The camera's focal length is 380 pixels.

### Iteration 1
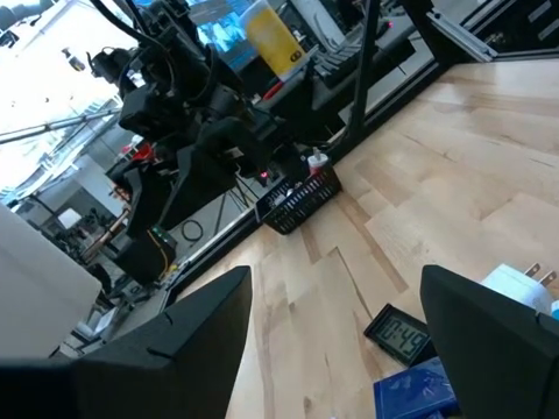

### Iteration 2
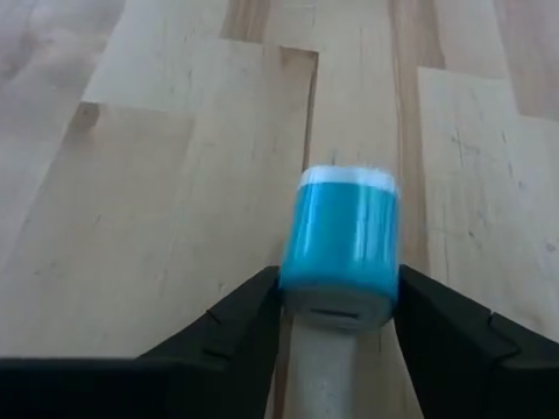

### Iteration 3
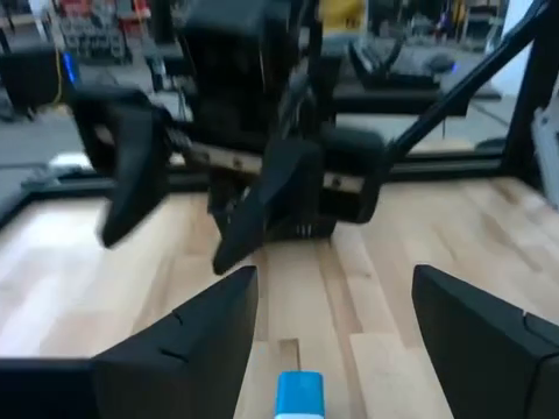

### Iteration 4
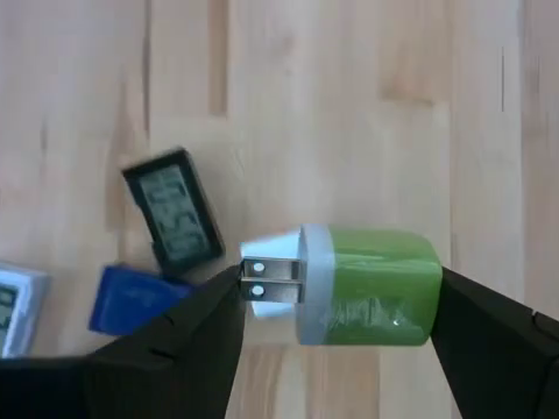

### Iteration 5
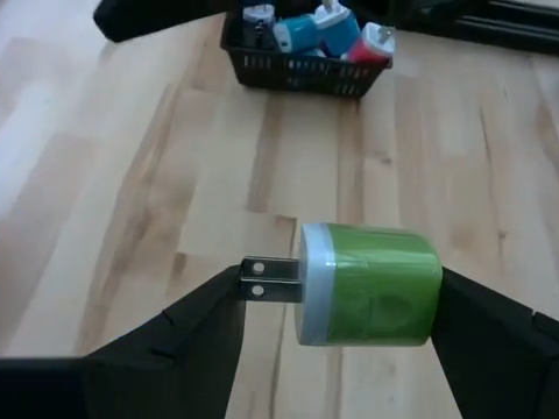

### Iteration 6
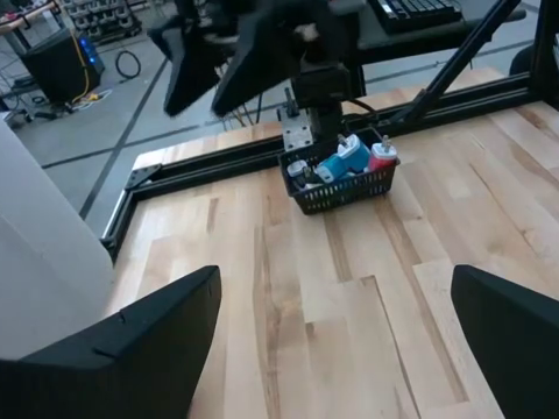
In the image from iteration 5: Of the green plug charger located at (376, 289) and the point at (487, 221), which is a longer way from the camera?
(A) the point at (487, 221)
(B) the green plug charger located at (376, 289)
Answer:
(A)
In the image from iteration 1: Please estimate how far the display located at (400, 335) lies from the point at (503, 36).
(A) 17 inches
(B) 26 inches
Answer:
(B)
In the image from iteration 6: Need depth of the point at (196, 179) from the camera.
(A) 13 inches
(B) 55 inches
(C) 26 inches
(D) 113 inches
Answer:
(C)
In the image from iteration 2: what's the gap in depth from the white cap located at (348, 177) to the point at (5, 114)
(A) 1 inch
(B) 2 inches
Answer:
(B)
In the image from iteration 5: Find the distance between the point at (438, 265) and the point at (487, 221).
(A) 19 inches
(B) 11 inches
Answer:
(B)
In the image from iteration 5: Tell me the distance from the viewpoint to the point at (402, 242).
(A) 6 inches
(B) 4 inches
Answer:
(B)
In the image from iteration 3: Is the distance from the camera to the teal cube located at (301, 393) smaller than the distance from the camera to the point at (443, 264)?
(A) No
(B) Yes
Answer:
(B)
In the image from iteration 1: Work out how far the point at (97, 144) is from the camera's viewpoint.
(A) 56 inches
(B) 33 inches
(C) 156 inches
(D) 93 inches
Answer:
(C)
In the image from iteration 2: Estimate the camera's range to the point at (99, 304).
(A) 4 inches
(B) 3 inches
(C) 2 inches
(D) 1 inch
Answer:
(A)
